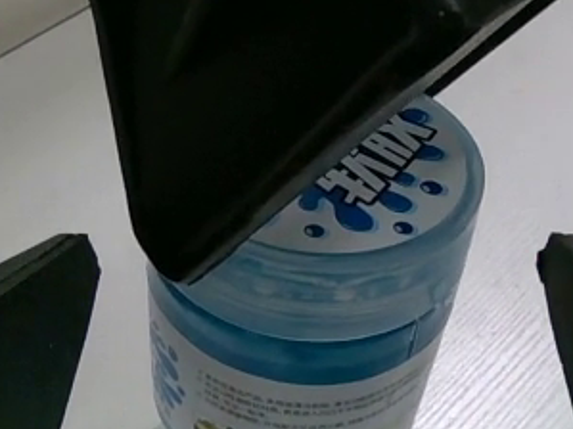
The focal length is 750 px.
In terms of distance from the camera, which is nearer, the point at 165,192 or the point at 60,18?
the point at 165,192

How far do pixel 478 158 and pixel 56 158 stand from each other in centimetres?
43.7

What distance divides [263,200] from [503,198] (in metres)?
0.359

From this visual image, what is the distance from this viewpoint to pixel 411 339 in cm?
13.1

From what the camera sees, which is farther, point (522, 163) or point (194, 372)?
point (522, 163)

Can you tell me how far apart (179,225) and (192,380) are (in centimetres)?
4.3

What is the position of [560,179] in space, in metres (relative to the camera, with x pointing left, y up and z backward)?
(-0.162, 0.021, -0.430)

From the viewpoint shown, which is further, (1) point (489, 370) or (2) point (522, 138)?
(2) point (522, 138)

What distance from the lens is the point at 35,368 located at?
12.7cm

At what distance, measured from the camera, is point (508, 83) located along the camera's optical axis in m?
0.488

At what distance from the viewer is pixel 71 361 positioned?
0.474ft

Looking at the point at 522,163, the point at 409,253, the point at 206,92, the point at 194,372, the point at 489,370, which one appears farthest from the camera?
the point at 522,163

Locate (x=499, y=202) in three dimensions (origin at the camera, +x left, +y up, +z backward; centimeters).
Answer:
(-12.4, 0.7, -42.9)

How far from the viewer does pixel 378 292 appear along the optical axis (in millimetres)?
120

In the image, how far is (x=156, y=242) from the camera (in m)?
0.116

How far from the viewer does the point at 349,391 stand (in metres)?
0.133

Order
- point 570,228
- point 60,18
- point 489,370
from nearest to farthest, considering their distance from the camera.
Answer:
point 489,370 → point 570,228 → point 60,18

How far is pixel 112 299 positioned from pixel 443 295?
0.336 meters

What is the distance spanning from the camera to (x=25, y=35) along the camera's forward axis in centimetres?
65.1

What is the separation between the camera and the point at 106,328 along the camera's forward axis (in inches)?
16.88

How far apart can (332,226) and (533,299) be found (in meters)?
0.294

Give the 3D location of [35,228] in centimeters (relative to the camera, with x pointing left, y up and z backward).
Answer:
(15.8, -0.8, -48.9)

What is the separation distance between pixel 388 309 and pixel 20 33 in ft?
1.976
